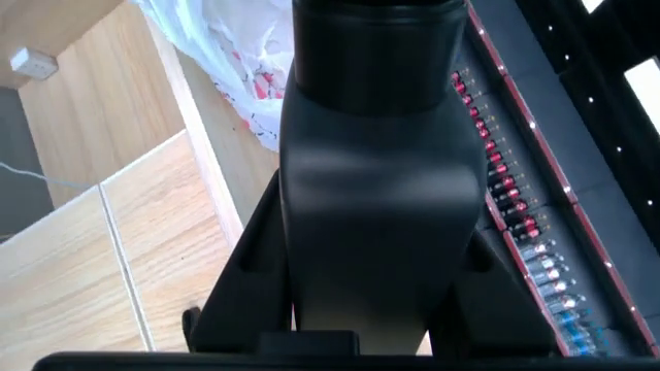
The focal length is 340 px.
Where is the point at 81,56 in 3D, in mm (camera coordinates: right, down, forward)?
(-789, -417, 1076)

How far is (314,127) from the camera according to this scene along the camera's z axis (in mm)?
61

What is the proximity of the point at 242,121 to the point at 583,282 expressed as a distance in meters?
2.18

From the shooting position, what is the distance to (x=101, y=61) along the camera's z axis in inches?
41.13

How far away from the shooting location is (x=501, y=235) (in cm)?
197.3

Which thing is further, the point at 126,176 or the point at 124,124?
the point at 124,124

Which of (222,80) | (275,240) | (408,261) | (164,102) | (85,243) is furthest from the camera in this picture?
(164,102)

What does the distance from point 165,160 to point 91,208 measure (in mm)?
114

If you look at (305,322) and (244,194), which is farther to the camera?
(244,194)

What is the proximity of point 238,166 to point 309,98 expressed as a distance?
0.964 feet

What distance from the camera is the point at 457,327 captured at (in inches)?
2.94

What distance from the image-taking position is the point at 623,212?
1.96 meters

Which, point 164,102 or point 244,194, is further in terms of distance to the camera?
point 164,102

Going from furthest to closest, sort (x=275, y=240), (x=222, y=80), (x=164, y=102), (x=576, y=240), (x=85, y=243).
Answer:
(x=576, y=240), (x=164, y=102), (x=85, y=243), (x=222, y=80), (x=275, y=240)

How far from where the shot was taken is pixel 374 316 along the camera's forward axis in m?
0.08

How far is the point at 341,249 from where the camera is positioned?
6.7 centimetres

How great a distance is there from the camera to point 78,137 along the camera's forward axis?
3.484 feet

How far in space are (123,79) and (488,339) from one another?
1.19 m

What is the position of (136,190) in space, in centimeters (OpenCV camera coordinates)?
(-19.5, 0.4, 34.3)

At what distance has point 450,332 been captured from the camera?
0.08 metres

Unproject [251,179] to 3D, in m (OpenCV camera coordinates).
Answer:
(-0.081, -0.006, 0.355)

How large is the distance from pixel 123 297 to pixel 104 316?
3.5 centimetres

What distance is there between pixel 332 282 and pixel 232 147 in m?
0.30
